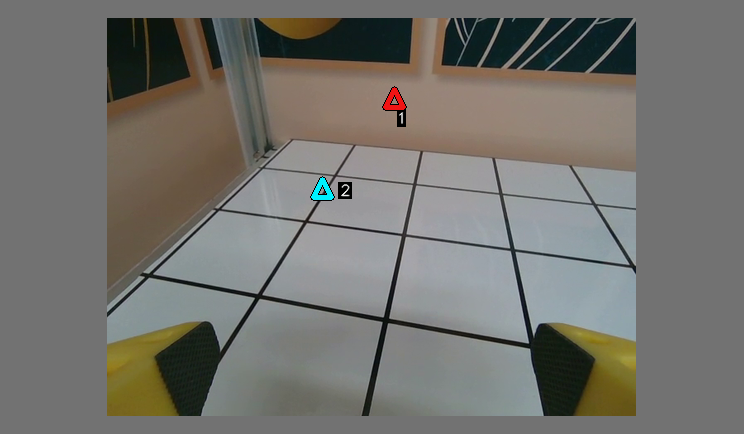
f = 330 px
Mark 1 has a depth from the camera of 46 cm.
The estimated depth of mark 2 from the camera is 39 cm.
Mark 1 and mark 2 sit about 18 cm from each other.
